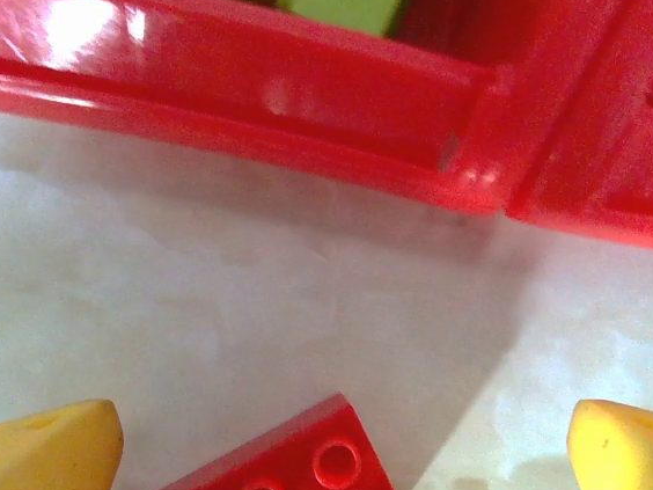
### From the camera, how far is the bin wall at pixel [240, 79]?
Looks like 83 millimetres.

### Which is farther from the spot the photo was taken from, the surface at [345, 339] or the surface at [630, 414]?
Looks like the surface at [345, 339].

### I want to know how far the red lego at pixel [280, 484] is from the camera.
Looks like 88 millimetres.

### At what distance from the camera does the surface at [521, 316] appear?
Its depth is about 119 millimetres.

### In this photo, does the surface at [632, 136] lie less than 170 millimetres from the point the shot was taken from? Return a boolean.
true

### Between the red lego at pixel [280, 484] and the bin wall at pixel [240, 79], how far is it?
I'd say 77 millimetres.

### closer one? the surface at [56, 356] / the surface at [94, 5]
The surface at [94, 5] is closer.

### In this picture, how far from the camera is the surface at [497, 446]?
About 112 millimetres from the camera.

